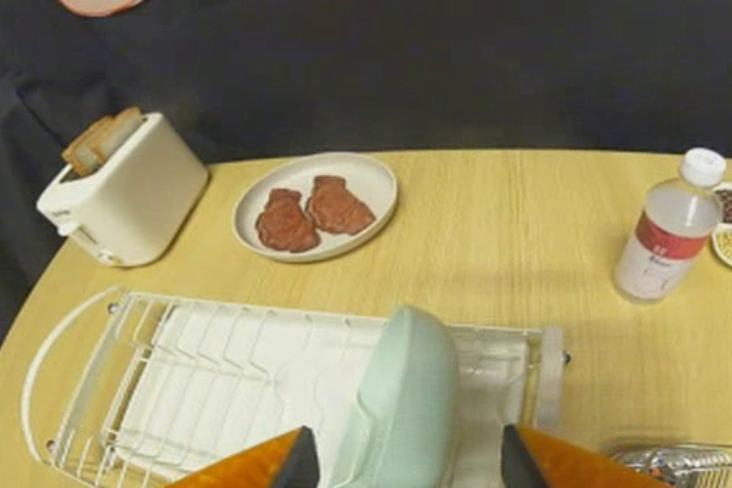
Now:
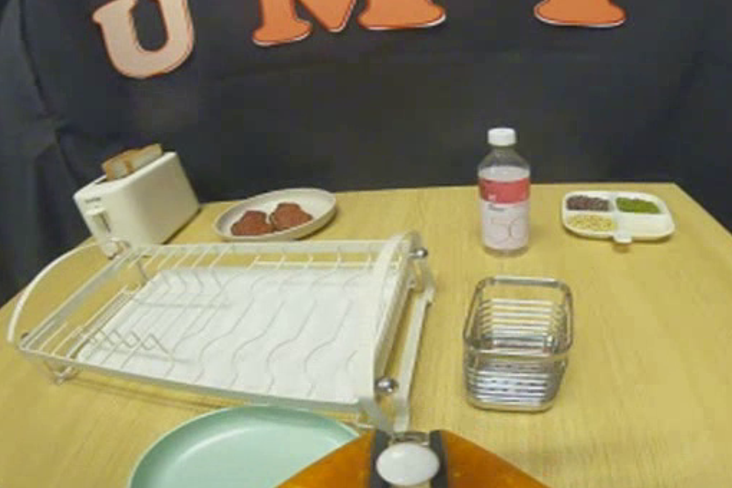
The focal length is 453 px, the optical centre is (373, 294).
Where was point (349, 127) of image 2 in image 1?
[401, 48]
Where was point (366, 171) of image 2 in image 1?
[430, 116]
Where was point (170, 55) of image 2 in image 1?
out of view
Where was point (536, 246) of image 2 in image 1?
[673, 272]
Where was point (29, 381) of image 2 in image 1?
[63, 487]
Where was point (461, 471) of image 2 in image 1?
on the gripper
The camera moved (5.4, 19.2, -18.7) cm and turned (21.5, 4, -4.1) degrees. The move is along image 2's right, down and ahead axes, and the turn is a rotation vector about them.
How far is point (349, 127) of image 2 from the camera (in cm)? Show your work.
In image 1: (401, 48)
Lens distortion: too large to triangulate
Estimated depth ~ 74.2 cm
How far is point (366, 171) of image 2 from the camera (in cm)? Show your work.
In image 1: (430, 116)
Lens distortion: too large to triangulate
Estimated depth ~ 77.9 cm
